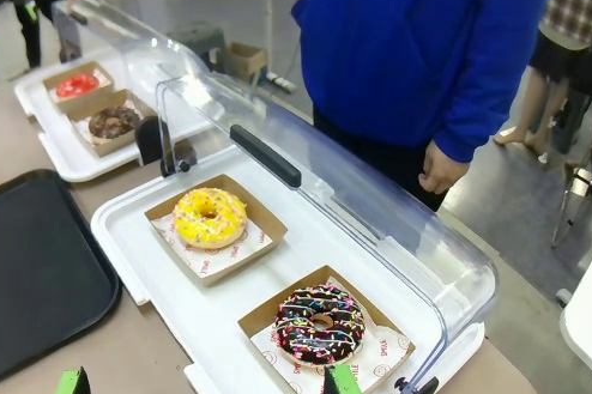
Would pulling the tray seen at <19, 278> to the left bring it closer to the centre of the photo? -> no
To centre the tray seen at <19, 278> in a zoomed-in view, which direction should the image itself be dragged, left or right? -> right
